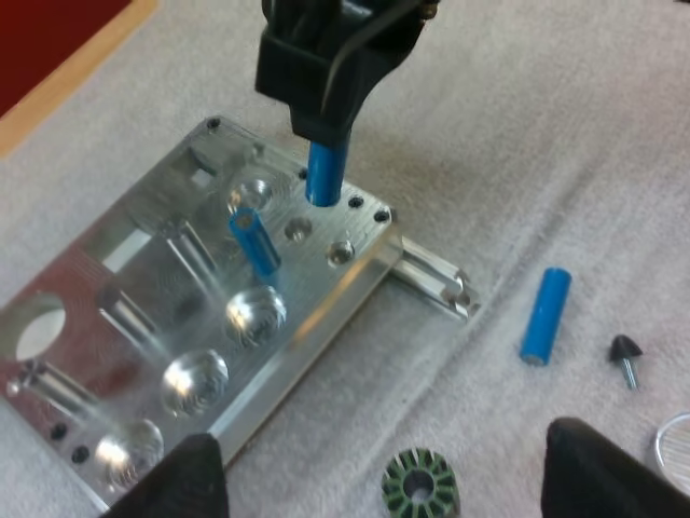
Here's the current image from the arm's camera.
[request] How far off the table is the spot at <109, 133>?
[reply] 0.0cm
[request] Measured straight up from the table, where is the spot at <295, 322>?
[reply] 5.7cm
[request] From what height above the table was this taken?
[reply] 39.9cm
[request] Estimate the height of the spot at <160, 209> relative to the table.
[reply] 5.8cm
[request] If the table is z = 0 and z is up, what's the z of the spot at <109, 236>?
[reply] 4.9cm
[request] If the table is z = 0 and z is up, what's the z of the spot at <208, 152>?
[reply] 5.8cm
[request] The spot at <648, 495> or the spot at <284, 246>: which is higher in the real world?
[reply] The spot at <648, 495>
